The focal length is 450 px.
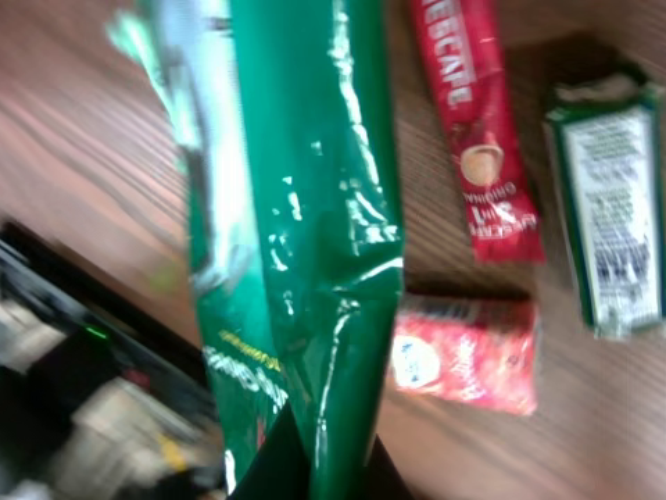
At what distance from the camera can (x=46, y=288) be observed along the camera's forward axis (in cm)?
36.2

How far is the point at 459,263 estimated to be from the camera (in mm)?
227

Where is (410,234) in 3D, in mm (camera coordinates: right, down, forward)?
(39, -8, 230)

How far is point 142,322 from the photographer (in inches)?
14.63

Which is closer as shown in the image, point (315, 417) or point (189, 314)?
point (315, 417)

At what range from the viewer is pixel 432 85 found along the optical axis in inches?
6.93

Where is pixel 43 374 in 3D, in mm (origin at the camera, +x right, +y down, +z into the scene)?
(-204, 88, 311)

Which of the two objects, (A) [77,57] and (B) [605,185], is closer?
(B) [605,185]

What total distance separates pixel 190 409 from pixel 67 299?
0.134 metres

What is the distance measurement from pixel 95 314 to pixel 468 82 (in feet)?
1.054

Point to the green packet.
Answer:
(299, 209)

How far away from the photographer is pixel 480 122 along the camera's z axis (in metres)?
0.174

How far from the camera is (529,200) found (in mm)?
186

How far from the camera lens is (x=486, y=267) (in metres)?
0.222

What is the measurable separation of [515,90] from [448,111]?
0.086 ft

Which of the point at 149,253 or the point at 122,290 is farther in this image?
the point at 122,290

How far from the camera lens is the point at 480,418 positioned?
28.2 centimetres

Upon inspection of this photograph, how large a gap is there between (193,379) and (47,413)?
98 mm
